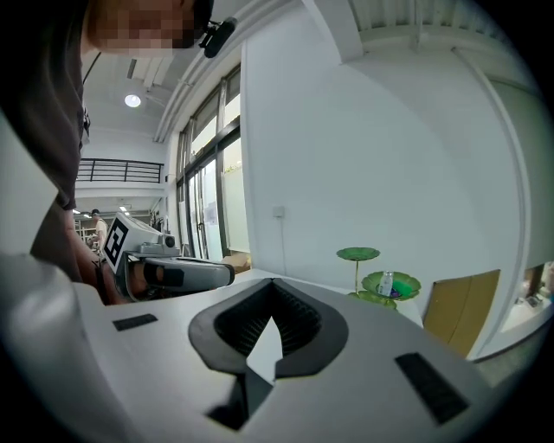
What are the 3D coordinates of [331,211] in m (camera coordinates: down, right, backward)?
(-0.030, 0.380, -0.814)

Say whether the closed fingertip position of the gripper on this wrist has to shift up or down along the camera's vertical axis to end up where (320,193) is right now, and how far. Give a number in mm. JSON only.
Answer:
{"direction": "up", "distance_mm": 208}

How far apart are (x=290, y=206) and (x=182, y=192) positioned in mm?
3748

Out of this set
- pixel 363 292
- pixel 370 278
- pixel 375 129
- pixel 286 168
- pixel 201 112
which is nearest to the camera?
pixel 370 278

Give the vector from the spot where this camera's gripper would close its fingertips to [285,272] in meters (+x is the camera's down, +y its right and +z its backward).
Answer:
(0.427, 0.109, -0.940)

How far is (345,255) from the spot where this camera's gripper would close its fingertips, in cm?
52.4

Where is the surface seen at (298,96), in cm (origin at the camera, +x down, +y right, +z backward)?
(-102.6, 21.5, -87.4)

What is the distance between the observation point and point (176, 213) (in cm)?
353.8

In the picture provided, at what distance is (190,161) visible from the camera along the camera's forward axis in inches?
106.38

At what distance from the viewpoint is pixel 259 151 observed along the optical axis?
1.150m

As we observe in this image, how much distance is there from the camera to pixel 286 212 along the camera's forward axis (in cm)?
101.0

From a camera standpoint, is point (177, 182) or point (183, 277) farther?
point (177, 182)

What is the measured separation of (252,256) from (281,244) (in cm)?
38.1

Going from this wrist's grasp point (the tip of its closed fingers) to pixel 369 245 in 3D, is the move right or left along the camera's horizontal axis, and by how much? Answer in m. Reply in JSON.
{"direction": "right", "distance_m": 0.590}

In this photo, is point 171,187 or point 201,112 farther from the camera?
point 171,187

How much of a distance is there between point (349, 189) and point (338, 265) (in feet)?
1.628

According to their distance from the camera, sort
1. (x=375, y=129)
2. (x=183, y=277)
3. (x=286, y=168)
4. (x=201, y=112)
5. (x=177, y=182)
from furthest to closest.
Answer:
(x=177, y=182)
(x=201, y=112)
(x=286, y=168)
(x=375, y=129)
(x=183, y=277)

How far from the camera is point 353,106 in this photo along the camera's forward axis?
64.8cm

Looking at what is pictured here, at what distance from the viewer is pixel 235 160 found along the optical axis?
6.320 feet

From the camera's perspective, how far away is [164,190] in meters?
3.857

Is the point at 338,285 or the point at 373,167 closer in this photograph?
the point at 373,167

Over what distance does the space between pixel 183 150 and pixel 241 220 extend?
358.6 centimetres

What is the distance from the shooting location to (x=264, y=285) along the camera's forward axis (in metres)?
0.100

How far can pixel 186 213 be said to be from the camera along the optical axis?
9.776 feet

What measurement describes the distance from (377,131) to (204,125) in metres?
3.672

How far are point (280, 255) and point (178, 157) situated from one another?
4644 mm

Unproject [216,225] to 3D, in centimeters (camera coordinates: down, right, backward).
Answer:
(16.4, -99.4, -219.8)
